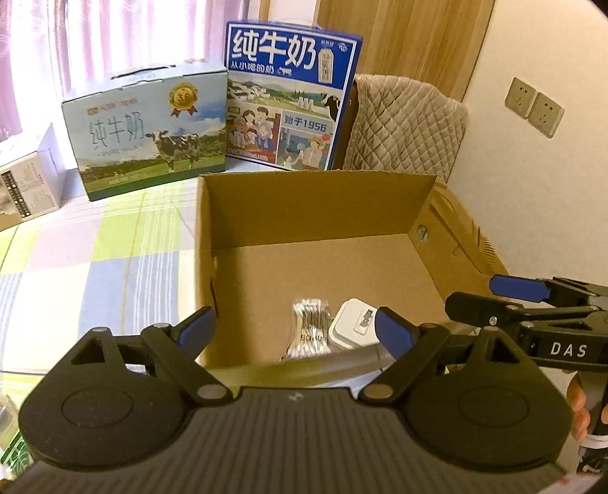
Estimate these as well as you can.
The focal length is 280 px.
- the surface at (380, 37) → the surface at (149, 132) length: 19.9 in.
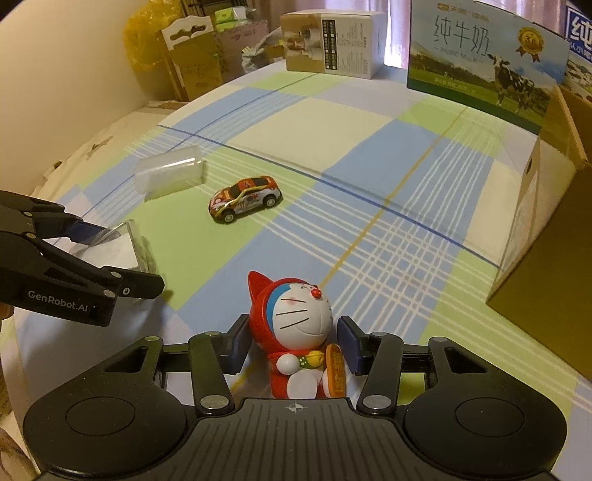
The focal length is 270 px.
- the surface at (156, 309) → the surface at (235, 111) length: 12.9 in.
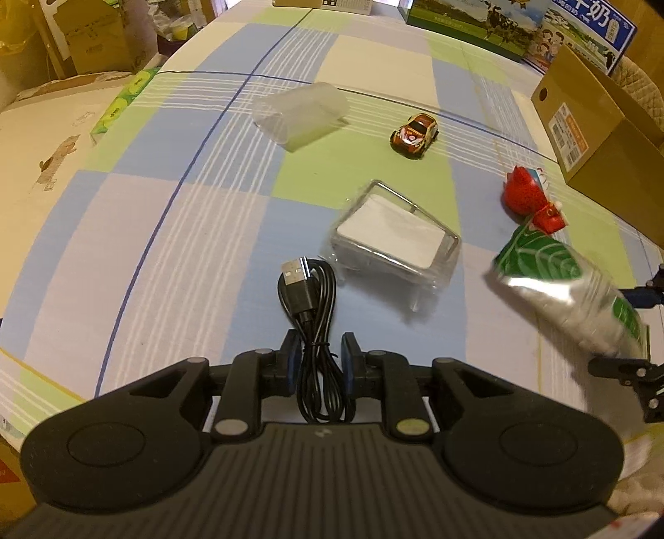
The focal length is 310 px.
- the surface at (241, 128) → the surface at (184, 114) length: 2.6 in.
